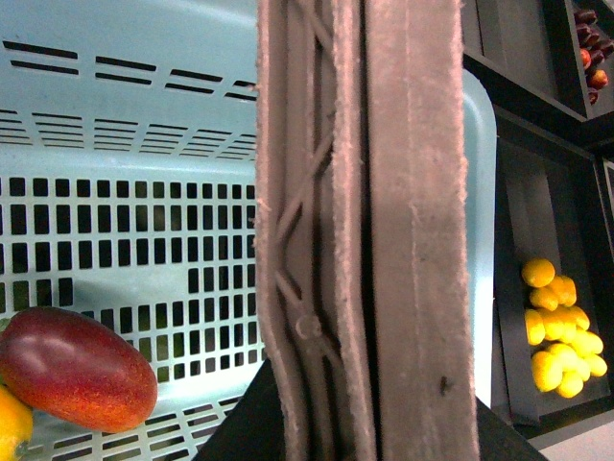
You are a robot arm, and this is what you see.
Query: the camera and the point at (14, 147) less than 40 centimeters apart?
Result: Yep
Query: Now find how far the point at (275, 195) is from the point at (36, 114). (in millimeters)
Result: Around 180 millimeters
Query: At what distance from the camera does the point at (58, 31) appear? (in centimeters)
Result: Around 12.6 centimeters
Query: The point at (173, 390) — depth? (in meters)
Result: Around 0.305 meters
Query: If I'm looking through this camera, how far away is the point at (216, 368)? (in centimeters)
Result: Around 32.5 centimeters
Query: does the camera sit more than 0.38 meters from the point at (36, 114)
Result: Nope
